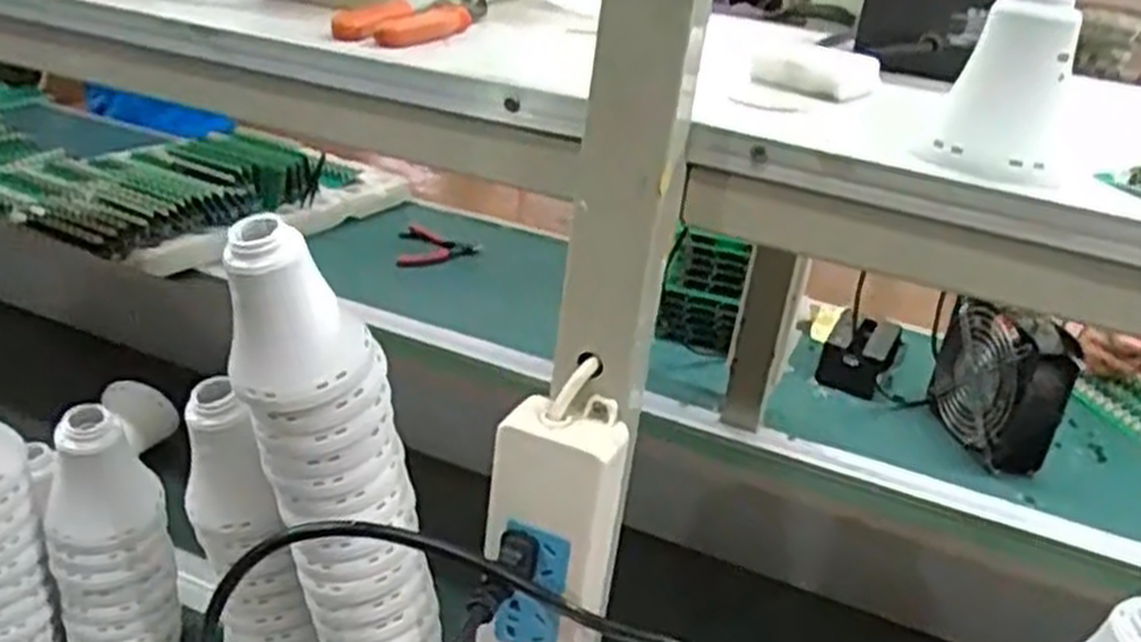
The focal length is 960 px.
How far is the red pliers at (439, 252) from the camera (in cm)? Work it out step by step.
Edges: (402, 254), (475, 254)
True size across the view ≈ 10.5 cm
Size in pixels = 475 - 402 = 73 px
Distance from the camera = focal length * true size / size in pixels = 960 * 10.5 / 73 = 138.1 cm
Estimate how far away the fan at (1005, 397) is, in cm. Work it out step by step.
Edges: (1047, 316), (990, 470)
True size across the view ≈ 17.1 cm
Size in pixels = sqrt((1047 - 990)^2 + (470 - 316)^2) = 164 px
Distance from the camera = focal length * true size / size in pixels = 960 * 17.1 / 164 = 100.1 cm
